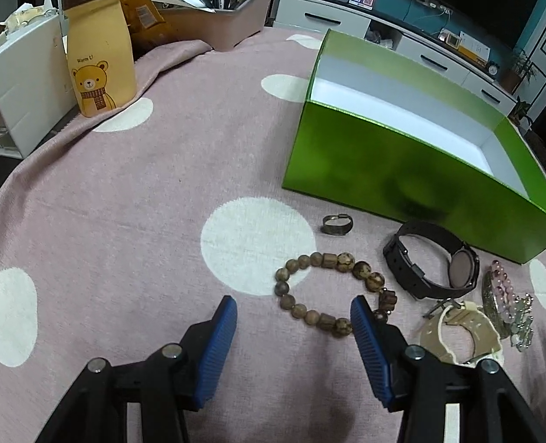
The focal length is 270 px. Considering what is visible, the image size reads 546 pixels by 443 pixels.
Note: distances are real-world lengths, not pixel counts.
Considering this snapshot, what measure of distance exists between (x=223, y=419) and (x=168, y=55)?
0.356 m

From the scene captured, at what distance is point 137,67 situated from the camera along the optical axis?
0.252 m

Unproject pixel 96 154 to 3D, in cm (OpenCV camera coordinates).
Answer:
(-14.8, -5.7, 18.2)

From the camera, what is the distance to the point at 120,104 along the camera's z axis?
21.8cm

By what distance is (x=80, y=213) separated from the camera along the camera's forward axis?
0.498 ft

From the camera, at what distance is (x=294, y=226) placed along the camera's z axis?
0.173 metres

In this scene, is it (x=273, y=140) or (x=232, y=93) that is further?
(x=232, y=93)

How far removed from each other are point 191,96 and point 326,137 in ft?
0.556

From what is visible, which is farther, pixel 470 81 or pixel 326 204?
pixel 470 81

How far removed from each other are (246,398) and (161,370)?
0.065 meters

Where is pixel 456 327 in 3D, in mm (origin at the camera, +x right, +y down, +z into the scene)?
(130, 75, 146)

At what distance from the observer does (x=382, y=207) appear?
18.0 cm

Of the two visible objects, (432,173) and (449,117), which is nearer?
(432,173)

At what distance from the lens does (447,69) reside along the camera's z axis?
4.486 feet

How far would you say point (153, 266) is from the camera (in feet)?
0.467

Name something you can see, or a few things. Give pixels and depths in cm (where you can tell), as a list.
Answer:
- black strap watch (430, 261): 17.4 cm
- brown wooden bead bracelet (327, 291)

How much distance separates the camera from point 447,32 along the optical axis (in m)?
1.314
